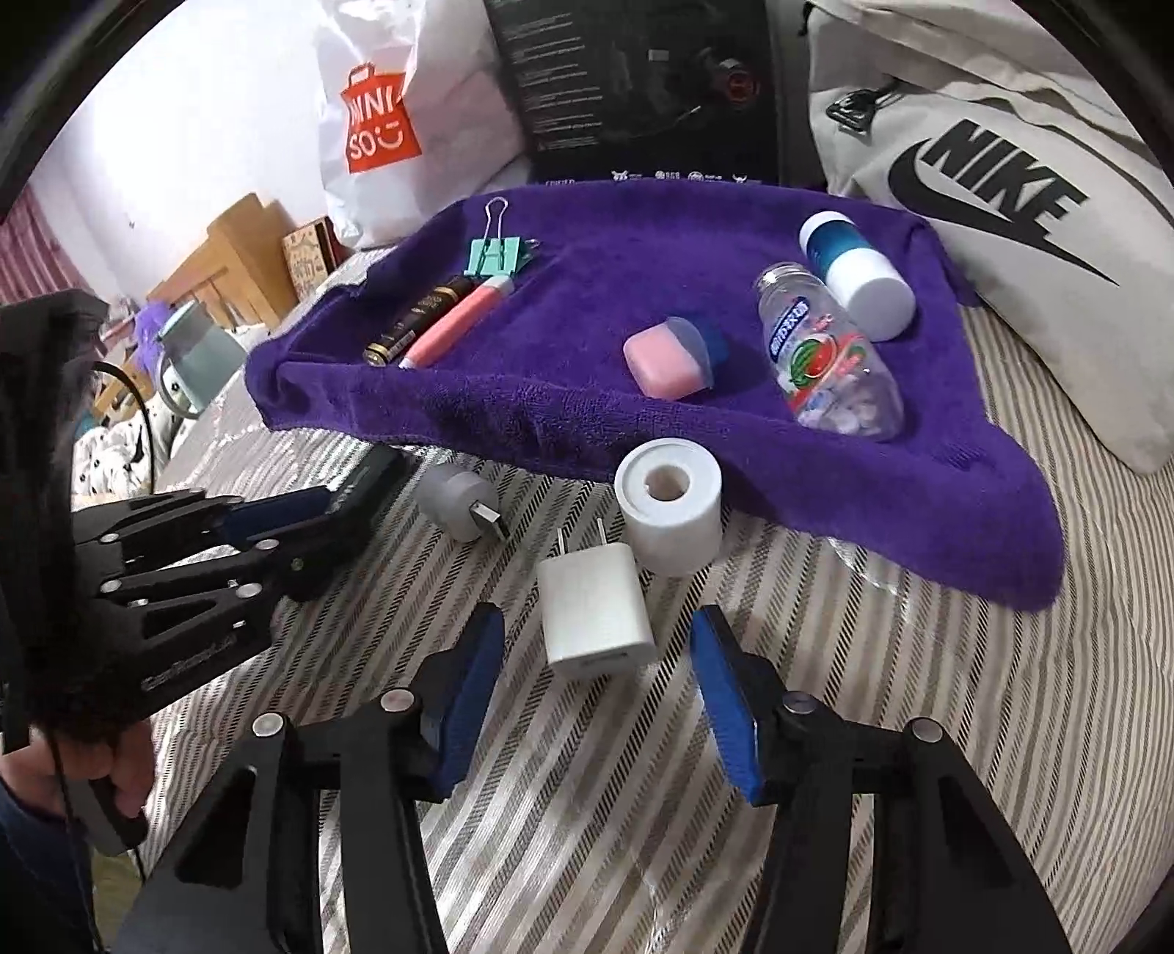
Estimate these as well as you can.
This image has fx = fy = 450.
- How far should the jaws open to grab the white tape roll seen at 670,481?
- 26 mm
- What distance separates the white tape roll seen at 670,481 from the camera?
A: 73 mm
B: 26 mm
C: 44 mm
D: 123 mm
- D
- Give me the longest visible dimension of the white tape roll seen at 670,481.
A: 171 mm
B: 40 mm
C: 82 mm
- B
